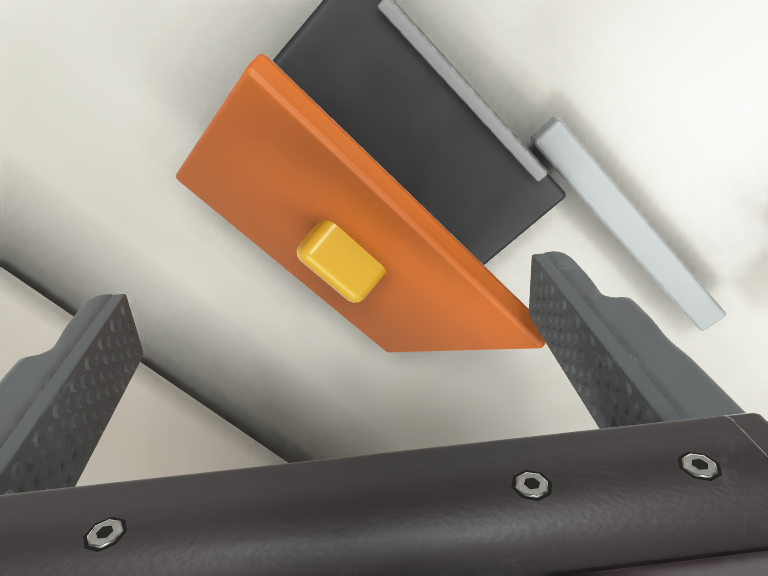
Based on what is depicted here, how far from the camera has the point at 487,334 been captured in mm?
196

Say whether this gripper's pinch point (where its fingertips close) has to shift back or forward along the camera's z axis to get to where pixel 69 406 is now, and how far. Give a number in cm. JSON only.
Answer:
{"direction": "back", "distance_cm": 4.4}

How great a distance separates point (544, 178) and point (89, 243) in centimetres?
21.6

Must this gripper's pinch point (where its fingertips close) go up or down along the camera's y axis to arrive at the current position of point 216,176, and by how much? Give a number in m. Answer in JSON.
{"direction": "up", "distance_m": 0.044}

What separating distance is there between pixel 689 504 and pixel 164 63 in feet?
0.816

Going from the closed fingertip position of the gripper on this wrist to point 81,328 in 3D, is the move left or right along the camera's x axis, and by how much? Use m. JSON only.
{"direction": "left", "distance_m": 0.059}

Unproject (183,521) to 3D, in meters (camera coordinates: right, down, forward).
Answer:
(-0.024, 0.027, 0.068)

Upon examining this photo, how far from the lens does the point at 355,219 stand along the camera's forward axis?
0.178 metres

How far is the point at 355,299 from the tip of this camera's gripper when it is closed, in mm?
32

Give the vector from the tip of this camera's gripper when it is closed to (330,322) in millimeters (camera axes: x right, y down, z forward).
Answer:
(-14, 13, 141)

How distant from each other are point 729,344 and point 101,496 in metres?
0.320

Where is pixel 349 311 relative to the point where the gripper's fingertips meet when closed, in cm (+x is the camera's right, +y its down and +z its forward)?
(-0.1, 0.5, 8.6)

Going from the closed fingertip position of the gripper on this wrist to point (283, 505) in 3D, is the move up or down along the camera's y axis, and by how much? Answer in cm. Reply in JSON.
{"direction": "down", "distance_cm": 2.1}

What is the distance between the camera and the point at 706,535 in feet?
0.203

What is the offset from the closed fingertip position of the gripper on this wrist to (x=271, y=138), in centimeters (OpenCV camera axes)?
(-1.8, -4.7, 0.2)

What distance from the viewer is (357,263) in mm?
192

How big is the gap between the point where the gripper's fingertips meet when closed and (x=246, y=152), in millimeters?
57

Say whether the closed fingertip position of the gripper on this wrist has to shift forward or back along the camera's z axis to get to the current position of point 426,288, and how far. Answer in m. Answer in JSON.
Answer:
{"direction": "forward", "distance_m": 0.028}

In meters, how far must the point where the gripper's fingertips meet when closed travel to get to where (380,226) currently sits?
0.028

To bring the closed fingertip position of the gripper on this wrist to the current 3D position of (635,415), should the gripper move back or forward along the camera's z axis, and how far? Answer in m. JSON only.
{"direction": "back", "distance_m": 0.057}
